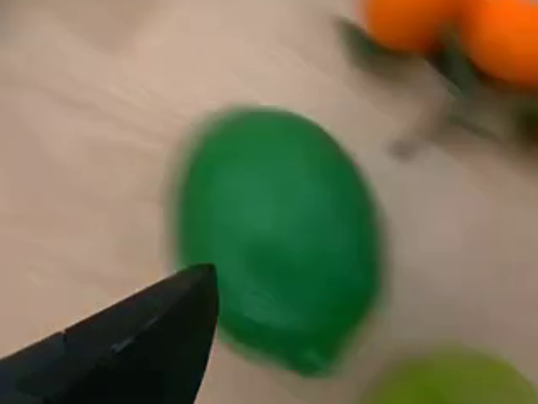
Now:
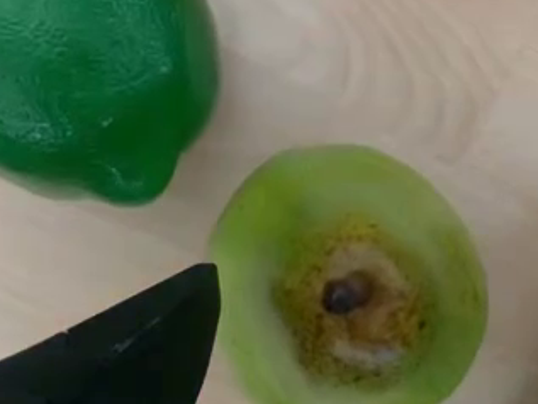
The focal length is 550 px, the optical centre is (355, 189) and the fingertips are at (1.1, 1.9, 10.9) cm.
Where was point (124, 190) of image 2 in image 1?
[309, 359]
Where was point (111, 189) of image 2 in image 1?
[300, 357]
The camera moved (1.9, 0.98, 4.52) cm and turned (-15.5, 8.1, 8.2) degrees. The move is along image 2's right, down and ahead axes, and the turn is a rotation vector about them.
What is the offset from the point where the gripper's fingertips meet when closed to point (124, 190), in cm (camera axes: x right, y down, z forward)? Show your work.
Match in image 1: (309, 359)
Lens distortion: small
With the camera's turn undone = (309, 359) rotated by (15.5, -8.1, -8.2) degrees = (247, 217)
Parallax in x = 247 - 124 = 123 px
Pixels from centre = 247 - 355 = -108 px
Depth = (focal length · move right - pixels from centre · move ahead) / parallax = (550 · 1.9 - (-108) · 4.52) / 123 = (1045 - (-488.16)) / 123 = 1533.16 / 123 = 12.5 cm
Right of the camera = (x - centre x) · depth / focal length = (124 - 355) · 12.5 / 550 = -5.2 cm
Down from the camera = (y - centre y) · depth / focal length = (190 - 189) · 12.5 / 550 = 0.0 cm
From the fingertips = (right, down, depth) - fingertips = (-5.2, 0.0, 12.5) - (1.1, 1.9, 10.9) = (-6.3, -1.9, 1.6) cm
Is that point where the fingertips would close? no
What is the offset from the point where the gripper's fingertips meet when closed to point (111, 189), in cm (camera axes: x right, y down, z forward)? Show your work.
Match in image 1: (300, 357)
Lens distortion: small
With the camera's turn undone = (300, 357) rotated by (15.5, -8.1, -8.2) degrees = (238, 217)
Parallax in x = 238 - 111 = 127 px
Pixels from centre = 238 - 355 = -117 px
Depth = (focal length · move right - pixels from centre · move ahead) / parallax = (550 · 1.9 - (-117) · 4.52) / 127 = (1045 - (-528.84)) / 127 = 1573.84 / 127 = 12.4 cm
Right of the camera = (x - centre x) · depth / focal length = (111 - 355) · 12.4 / 550 = -5.5 cm
Down from the camera = (y - centre y) · depth / focal length = (189 - 189) · 12.4 / 550 = 0.0 cm
From the fingertips = (right, down, depth) - fingertips = (-5.5, 0.0, 12.4) - (1.1, 1.9, 10.9) = (-6.6, -1.9, 1.5) cm
Is that point where the fingertips would close? no
